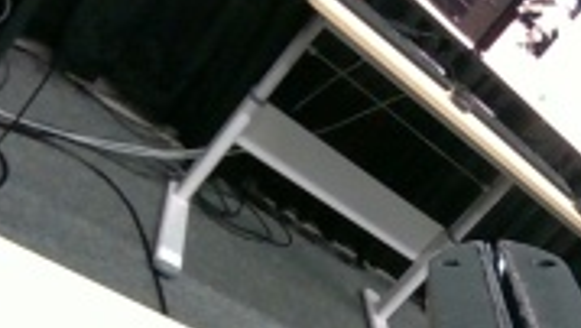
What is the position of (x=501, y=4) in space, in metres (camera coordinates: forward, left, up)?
(1.924, -0.579, 0.437)

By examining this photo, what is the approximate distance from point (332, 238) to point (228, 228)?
1.753ft

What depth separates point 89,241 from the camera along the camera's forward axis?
170.8 centimetres

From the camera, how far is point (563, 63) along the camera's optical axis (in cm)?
198.8

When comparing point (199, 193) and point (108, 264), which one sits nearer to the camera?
point (108, 264)

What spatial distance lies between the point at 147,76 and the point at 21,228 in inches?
32.75

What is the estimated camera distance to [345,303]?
7.454 ft

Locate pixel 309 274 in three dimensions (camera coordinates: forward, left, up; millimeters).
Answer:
(2294, -66, -358)

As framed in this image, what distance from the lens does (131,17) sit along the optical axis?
2247mm

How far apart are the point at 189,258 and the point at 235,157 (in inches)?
22.68

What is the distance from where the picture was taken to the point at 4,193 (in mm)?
1668

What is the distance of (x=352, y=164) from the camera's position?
7.686 ft

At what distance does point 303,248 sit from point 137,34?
836mm

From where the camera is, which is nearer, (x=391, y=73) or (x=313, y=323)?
(x=391, y=73)

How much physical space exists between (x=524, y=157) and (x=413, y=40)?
17.93 inches

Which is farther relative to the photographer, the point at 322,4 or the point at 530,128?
the point at 530,128

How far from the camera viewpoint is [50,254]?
5.203 feet

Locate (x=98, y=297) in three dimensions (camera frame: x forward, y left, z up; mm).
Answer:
(429, 108, -78)

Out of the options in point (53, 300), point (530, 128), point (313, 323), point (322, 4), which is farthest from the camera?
point (530, 128)

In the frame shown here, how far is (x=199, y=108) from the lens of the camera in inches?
92.54

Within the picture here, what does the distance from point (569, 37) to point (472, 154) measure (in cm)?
51.0

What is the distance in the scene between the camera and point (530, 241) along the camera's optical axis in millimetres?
2554

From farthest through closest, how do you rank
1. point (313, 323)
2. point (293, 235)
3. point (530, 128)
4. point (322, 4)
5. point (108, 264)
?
point (293, 235) → point (530, 128) → point (313, 323) → point (108, 264) → point (322, 4)
